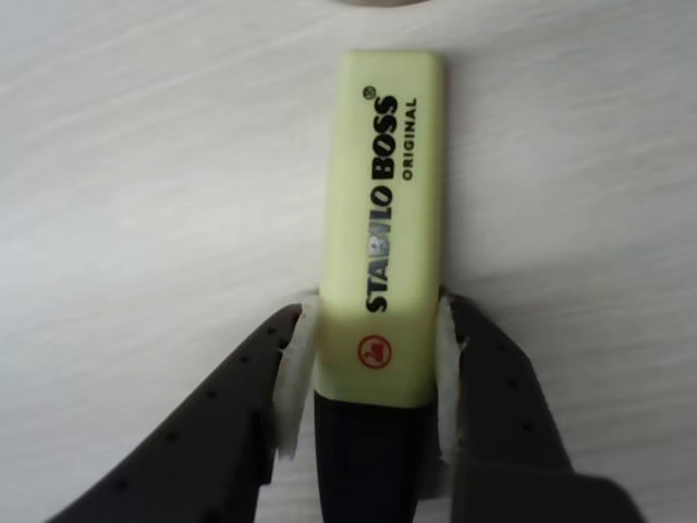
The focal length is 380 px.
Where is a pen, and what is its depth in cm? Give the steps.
Position in the image: (381, 278)
Edges: (321, 284), (438, 290)
Apparent size = √((438 − 321)² + (290 − 284)²) = 117 px
Actual size ≈ 3.5 cm
Distance from the camera = focal length × actual size / apparent size = 380 × 3.5 / 117 = 11.4 cm
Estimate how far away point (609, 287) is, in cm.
11.3
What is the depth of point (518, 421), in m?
0.071
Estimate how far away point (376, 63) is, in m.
0.108
